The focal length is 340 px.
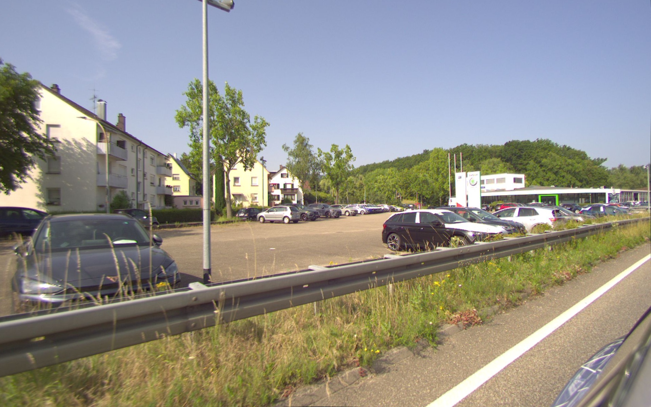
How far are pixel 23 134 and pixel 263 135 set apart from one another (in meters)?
17.7

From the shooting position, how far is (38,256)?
4116 mm

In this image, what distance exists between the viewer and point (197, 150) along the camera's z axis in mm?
27611

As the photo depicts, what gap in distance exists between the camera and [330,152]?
5776 cm

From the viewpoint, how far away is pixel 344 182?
5638cm

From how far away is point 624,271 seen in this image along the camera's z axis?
7.23 m

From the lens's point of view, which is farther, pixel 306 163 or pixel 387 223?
pixel 306 163

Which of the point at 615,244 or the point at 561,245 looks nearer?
the point at 561,245

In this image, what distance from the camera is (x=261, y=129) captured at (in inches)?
1074

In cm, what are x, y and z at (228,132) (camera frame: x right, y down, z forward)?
(-821, -567, 2964)

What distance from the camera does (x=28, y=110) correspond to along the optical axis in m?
24.1

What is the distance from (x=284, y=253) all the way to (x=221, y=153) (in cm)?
1926

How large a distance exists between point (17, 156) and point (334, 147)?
1587 inches

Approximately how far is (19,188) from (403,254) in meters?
33.9

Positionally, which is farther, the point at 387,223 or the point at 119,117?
the point at 119,117

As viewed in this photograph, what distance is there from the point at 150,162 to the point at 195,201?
39.3 feet

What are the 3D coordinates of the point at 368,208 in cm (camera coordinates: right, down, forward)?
(796, 135, 5647)

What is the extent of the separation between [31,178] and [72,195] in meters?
3.06

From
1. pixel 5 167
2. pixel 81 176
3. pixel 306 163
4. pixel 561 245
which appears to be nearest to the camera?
pixel 561 245

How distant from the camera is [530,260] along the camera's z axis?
696 centimetres

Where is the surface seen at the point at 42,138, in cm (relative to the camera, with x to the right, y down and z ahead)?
(-2450, -517, 2958)

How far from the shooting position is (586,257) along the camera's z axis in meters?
7.66

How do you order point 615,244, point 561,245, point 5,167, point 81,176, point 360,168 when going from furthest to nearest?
1. point 360,168
2. point 81,176
3. point 5,167
4. point 615,244
5. point 561,245
